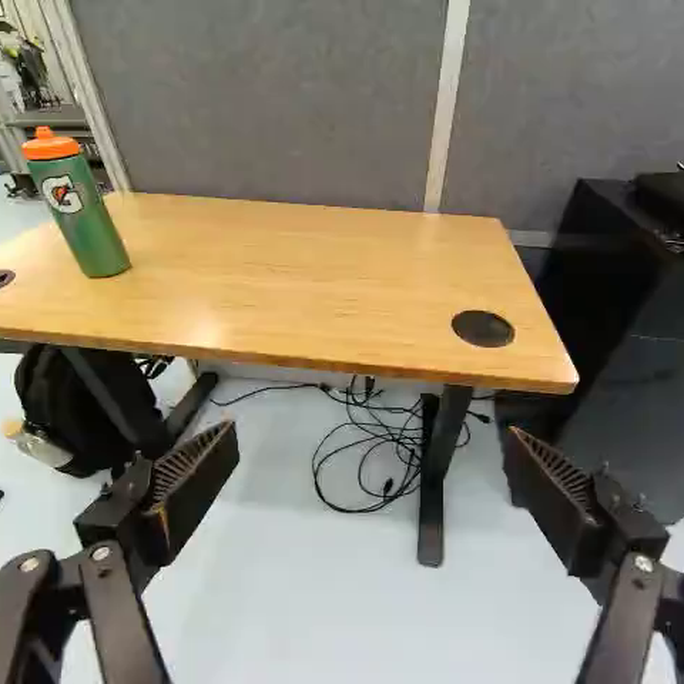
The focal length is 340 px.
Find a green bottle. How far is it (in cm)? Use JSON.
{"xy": [59, 167], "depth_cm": 47.8}
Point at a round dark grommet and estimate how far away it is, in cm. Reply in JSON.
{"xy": [482, 328], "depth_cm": 51.8}
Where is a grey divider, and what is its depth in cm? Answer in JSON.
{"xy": [292, 100], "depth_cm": 79.6}
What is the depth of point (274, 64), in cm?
75.6
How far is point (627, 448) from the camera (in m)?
0.772
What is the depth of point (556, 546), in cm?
13.2
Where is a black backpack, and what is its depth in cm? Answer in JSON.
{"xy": [64, 412], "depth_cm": 89.7}
